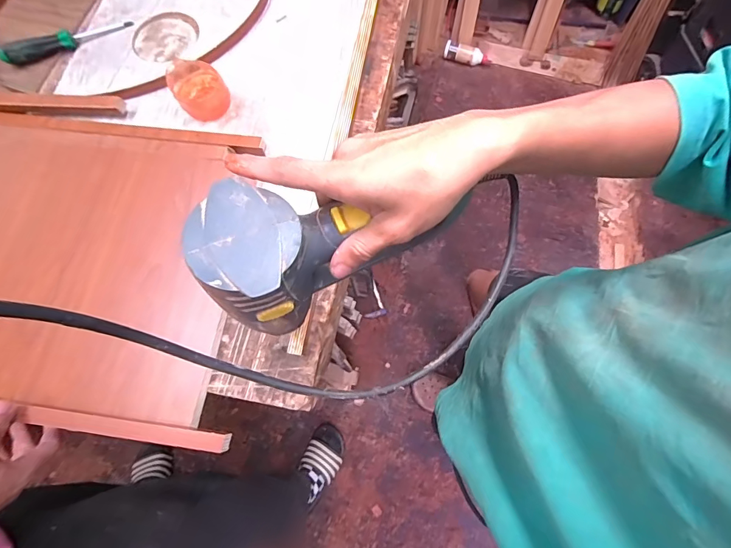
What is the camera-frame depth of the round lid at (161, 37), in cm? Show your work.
Edges: (132, 37), (199, 37)
Physical size across the line of sight ≈ 11.9 cm
Apparent size = 199 - 132 = 67 px
Focal length ≈ 400 px
Distance from the camera = focal length * physical size / apparent size = 400 * 11.9 / 67 = 71.0 cm
